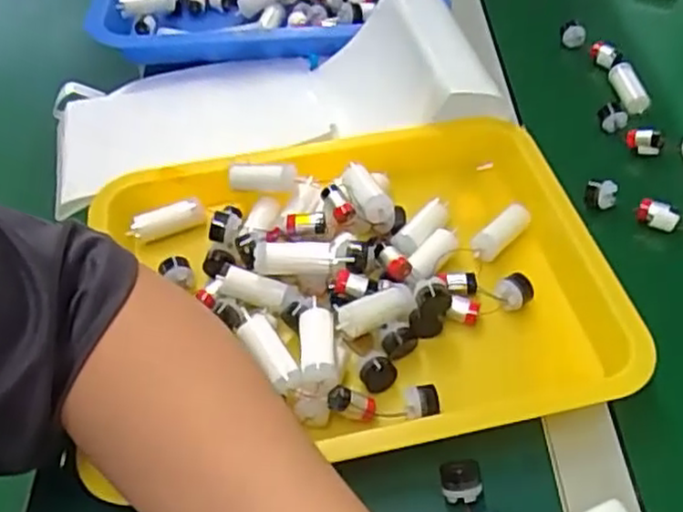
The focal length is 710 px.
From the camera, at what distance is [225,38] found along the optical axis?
0.67m

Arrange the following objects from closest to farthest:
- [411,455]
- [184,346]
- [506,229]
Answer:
[184,346]
[411,455]
[506,229]

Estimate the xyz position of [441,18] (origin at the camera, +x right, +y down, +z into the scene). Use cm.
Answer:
(9.2, -21.7, 64.8)

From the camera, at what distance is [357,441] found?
1.235ft

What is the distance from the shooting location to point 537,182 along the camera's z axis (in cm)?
53.1

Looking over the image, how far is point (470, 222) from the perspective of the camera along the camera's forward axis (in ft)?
1.85

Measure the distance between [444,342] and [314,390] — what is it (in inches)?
3.97

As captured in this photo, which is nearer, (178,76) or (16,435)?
(16,435)

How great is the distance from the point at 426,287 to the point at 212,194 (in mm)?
194

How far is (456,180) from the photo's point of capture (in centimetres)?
55.7

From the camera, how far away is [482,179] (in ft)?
1.83

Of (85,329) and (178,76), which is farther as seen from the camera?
(178,76)

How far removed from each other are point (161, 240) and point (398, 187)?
186 millimetres

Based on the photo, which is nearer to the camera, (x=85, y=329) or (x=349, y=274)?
(x=85, y=329)

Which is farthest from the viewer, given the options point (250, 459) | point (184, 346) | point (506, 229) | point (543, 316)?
point (506, 229)

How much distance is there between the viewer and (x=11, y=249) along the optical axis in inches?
12.02

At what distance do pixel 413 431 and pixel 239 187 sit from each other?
0.797 feet

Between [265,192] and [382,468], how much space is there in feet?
0.75

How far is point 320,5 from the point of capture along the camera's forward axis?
72.8 cm

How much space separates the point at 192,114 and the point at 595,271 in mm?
423

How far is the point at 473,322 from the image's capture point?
0.45 meters

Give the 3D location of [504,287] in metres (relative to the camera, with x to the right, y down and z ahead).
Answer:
(0.107, 0.021, 0.458)

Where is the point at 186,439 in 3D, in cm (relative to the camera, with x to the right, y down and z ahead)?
(-6.6, 7.9, 30.3)
